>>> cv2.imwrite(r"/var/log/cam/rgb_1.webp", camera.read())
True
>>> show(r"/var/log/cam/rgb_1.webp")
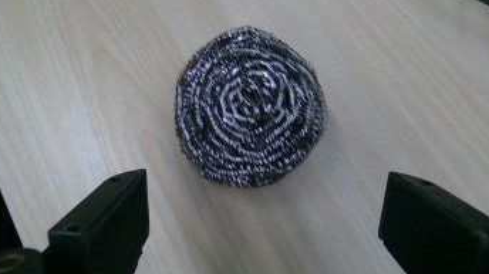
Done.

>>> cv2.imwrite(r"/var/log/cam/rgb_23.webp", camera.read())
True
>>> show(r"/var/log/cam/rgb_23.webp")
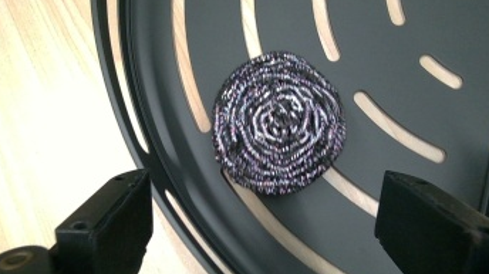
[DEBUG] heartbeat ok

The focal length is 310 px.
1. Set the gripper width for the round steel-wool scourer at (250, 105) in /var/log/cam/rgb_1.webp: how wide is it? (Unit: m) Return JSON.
{"result_m": 0.058}
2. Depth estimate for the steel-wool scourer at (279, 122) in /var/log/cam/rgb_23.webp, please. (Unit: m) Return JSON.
{"result_m": 0.131}
